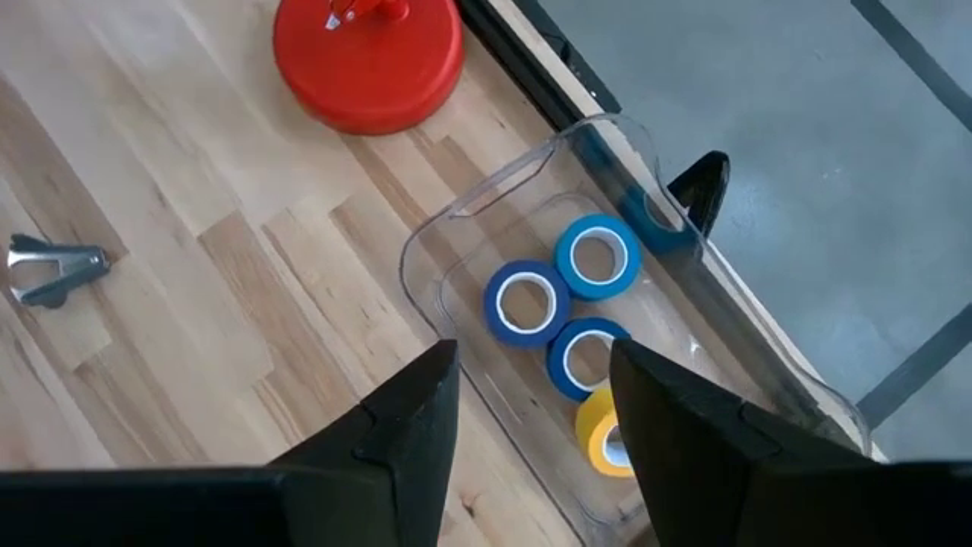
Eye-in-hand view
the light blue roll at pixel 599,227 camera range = 358 mm
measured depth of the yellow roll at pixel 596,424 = 315 mm
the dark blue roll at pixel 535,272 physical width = 60 mm
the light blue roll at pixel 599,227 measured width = 61 mm
